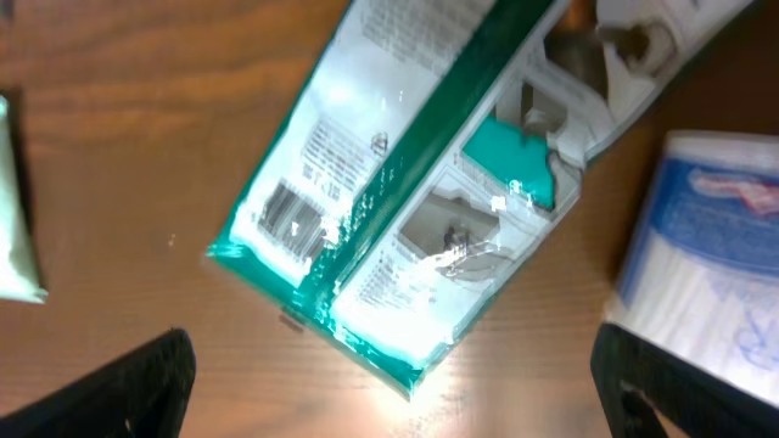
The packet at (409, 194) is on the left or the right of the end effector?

Right.

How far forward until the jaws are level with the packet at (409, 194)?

0.095 metres.

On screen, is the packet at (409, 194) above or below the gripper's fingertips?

Above.

